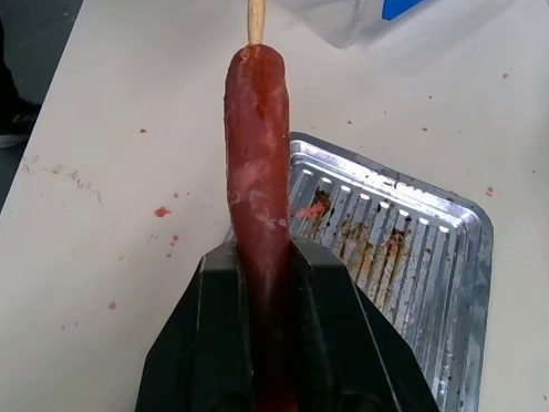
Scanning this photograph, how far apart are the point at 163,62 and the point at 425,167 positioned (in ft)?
0.608

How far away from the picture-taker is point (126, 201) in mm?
234

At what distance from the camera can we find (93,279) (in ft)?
0.683

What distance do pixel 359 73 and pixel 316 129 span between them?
0.067m

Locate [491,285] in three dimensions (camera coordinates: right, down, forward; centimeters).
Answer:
(12.1, 4.4, 25.2)

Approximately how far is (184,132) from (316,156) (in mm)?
81

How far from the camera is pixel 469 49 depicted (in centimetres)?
36.3

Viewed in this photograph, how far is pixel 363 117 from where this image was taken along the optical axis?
0.300 m

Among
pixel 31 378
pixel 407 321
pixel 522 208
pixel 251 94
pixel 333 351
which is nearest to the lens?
pixel 333 351

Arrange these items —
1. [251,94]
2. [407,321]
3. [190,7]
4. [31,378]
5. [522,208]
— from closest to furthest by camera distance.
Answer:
1. [251,94]
2. [31,378]
3. [407,321]
4. [522,208]
5. [190,7]

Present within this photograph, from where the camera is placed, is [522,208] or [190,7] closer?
[522,208]

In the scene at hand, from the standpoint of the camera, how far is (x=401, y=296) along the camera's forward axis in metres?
0.235

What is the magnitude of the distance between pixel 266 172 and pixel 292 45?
26.0cm

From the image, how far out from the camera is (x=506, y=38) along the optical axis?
1.247 feet

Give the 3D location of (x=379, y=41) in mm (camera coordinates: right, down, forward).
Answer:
(80, -127, 346)

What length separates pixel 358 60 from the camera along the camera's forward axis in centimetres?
33.0

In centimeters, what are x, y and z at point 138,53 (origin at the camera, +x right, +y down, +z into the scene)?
(-9.2, -10.3, 29.2)

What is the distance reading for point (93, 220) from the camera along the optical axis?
0.734 feet

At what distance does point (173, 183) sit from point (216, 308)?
0.184 m

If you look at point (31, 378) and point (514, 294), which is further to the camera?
point (514, 294)

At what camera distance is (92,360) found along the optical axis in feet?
0.623

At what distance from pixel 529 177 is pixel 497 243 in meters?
0.064

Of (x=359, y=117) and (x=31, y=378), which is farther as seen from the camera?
(x=359, y=117)
